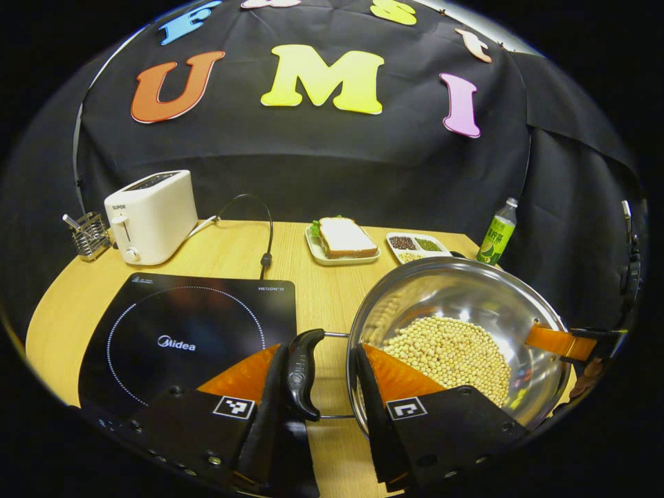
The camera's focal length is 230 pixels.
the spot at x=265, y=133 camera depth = 19.8 in.
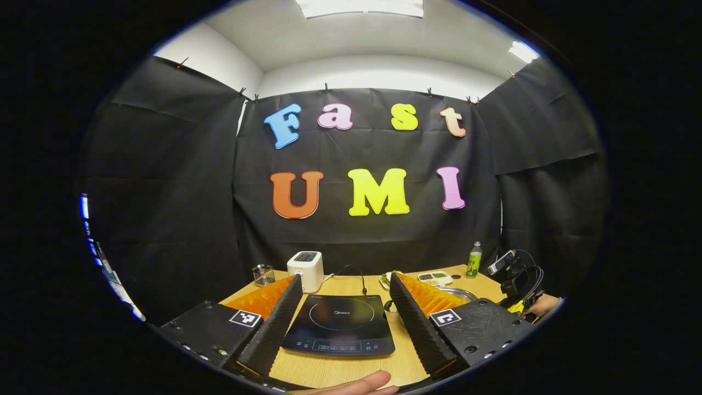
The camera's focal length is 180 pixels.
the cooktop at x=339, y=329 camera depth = 13.3 in.
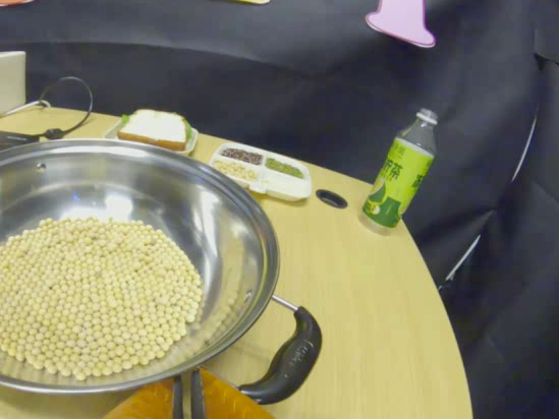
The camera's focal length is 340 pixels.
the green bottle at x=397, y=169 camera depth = 17.9 in.
